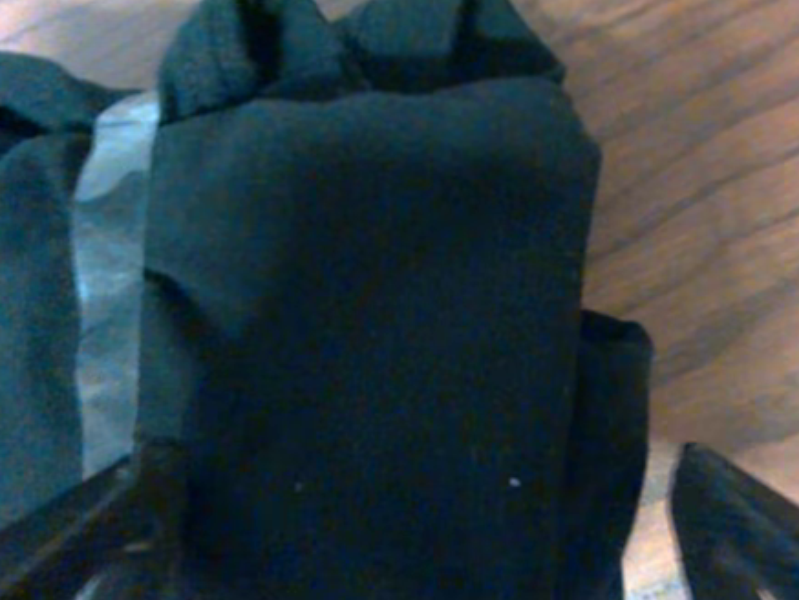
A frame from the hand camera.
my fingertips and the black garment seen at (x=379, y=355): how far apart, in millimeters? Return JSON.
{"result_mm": 23}
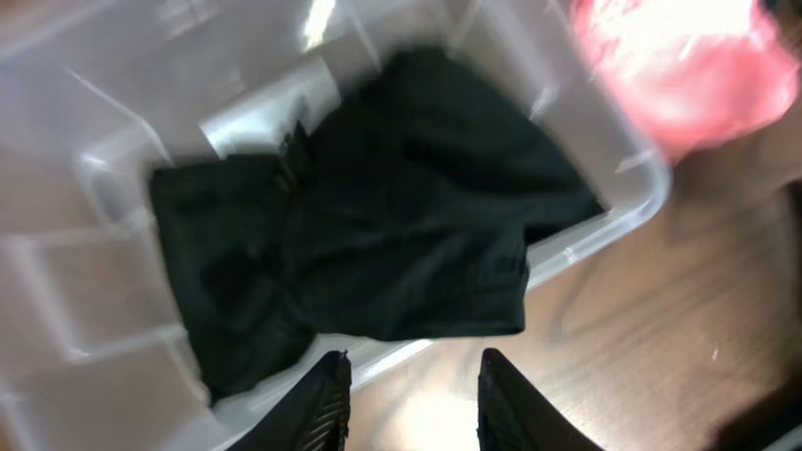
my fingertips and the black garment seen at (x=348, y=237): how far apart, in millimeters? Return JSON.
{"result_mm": 188}
